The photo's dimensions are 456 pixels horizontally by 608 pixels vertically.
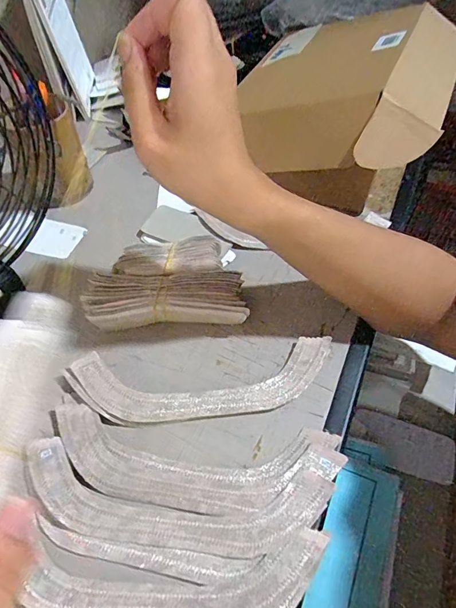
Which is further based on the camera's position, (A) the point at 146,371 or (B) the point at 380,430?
(B) the point at 380,430

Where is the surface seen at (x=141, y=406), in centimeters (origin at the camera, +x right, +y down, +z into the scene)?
(-6.9, 8.2, 31.7)

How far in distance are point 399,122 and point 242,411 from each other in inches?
11.66

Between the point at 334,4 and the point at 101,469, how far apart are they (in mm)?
703

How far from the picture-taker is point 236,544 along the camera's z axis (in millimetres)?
261

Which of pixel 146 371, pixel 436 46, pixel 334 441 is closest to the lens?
pixel 334 441

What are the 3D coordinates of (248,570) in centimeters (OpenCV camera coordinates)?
(1.3, 16.9, 25.1)

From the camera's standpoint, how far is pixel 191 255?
0.389m

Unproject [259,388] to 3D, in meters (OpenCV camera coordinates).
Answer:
(0.026, 0.070, 0.329)

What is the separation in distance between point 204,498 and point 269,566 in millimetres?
59

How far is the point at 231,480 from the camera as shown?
0.287 m

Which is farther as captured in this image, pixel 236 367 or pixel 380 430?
pixel 380 430

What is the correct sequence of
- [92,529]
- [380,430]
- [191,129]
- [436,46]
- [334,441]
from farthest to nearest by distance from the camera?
1. [436,46]
2. [380,430]
3. [334,441]
4. [92,529]
5. [191,129]

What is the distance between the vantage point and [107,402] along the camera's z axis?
31.8 cm

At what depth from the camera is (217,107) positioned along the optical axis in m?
0.241

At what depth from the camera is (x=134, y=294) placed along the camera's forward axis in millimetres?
363

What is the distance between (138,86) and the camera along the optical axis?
9.54 inches

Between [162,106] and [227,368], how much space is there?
21.0cm

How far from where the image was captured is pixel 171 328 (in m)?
0.372

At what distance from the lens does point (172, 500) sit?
0.915 feet

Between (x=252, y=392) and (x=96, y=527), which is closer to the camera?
(x=96, y=527)

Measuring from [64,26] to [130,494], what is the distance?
25.93 inches
